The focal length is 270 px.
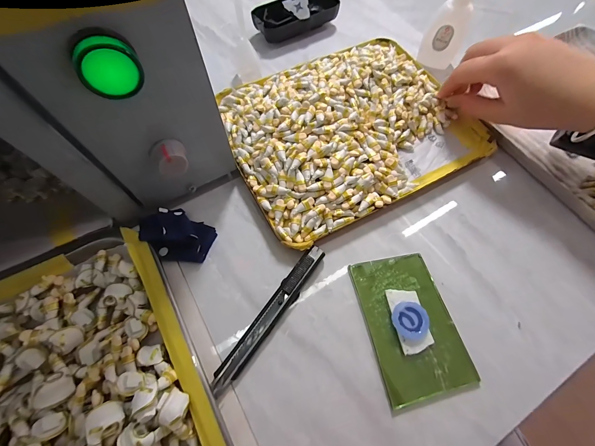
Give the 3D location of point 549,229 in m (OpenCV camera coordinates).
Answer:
(0.232, 0.006, 0.250)

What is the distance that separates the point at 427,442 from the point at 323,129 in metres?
0.254

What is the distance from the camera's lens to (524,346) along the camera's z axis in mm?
210

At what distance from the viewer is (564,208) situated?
0.843 ft

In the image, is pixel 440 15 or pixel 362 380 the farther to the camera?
pixel 440 15

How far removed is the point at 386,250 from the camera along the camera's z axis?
240 millimetres

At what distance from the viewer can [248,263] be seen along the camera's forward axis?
9.32 inches

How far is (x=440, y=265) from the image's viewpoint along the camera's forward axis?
237 mm

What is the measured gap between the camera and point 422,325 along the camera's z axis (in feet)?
0.684

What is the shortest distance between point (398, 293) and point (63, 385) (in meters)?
0.237

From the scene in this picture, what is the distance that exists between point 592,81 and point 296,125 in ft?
0.733

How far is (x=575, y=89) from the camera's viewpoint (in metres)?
0.201

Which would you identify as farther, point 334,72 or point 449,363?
point 334,72

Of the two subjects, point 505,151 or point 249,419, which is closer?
point 249,419

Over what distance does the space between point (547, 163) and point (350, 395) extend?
0.966 feet

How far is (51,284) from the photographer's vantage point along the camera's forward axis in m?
0.212

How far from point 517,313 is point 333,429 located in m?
0.171

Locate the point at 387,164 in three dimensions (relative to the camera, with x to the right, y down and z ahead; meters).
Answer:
(0.087, -0.056, 0.261)

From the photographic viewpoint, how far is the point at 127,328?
0.199 meters

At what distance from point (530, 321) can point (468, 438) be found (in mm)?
102

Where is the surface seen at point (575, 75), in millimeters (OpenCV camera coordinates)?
(207, -109, 202)

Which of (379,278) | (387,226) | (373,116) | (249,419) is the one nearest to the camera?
(249,419)

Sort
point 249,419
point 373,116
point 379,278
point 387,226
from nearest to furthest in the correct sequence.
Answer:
point 249,419 → point 379,278 → point 387,226 → point 373,116
